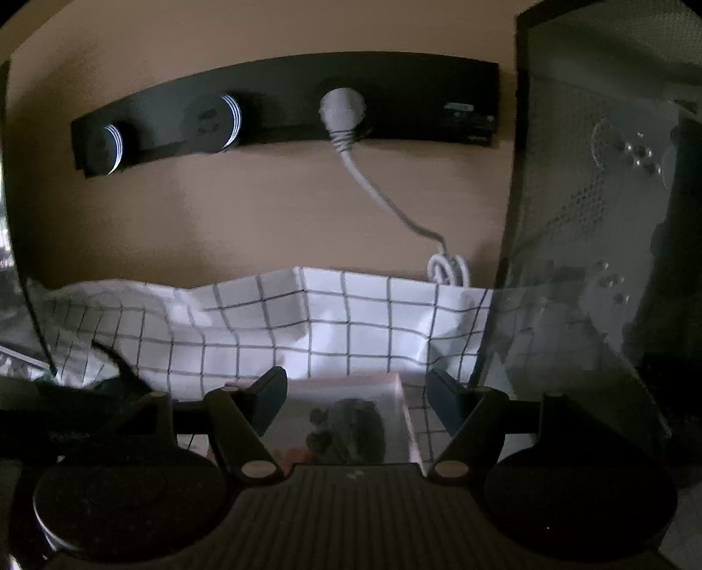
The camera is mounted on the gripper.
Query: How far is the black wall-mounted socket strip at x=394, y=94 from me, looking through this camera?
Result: 25.3cm
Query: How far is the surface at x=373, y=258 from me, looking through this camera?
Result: 34.2cm
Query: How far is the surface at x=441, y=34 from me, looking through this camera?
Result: 22.7cm
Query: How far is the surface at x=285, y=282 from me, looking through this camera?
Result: 34.8cm
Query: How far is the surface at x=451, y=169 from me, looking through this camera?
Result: 29.5cm
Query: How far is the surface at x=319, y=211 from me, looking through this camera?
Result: 32.3cm
